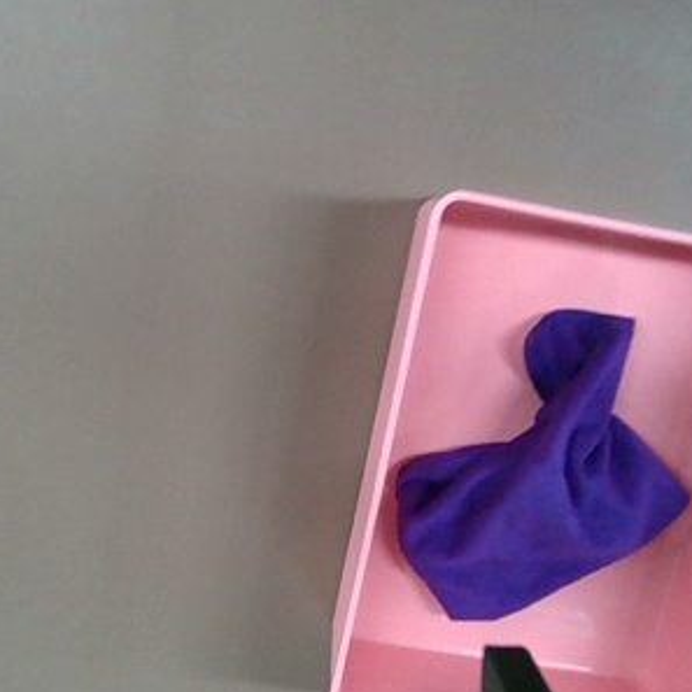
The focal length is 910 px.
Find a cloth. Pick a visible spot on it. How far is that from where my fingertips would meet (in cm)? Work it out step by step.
Where the fingertips would meet: pixel (226, 665), depth ≈ 16.4 cm
Cloth: pixel (504, 520), depth ≈ 55.5 cm
Ahead = object depth − fingertip depth = 55.5 − 16.4 = 39.1 cm
Right of the fingertips ≈ 14.6 cm
Down from the fingertips ≈ 5.4 cm
Distance = √(ahead² + right² + down²) = √(39.1² + 14.6² + 5.4²) = 42.1 cm
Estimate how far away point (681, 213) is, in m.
0.555
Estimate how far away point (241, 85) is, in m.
0.535
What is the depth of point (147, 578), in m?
0.605
